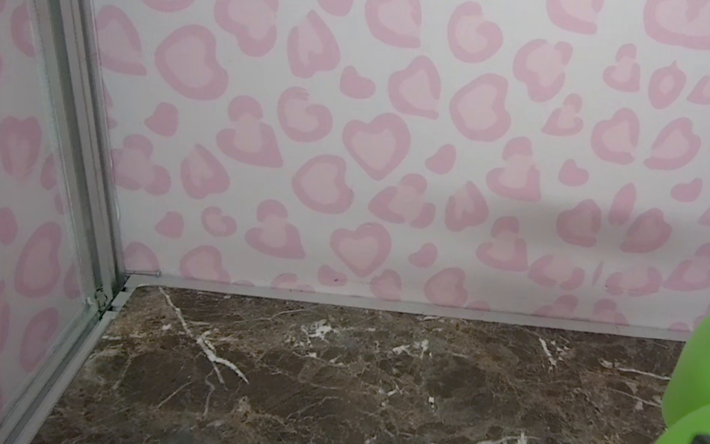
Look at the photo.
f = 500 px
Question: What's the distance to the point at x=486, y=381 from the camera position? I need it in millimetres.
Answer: It's 545mm away.

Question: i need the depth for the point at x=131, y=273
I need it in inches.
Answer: It's roughly 26.4in from the lens.

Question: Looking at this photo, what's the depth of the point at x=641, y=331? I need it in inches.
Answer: Approximately 24.6in.

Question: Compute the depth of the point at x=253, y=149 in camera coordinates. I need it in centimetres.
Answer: 57.2cm.

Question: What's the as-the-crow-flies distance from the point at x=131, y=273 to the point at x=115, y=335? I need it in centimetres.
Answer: It comes to 11.5cm.

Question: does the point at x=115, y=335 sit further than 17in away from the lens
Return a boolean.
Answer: true

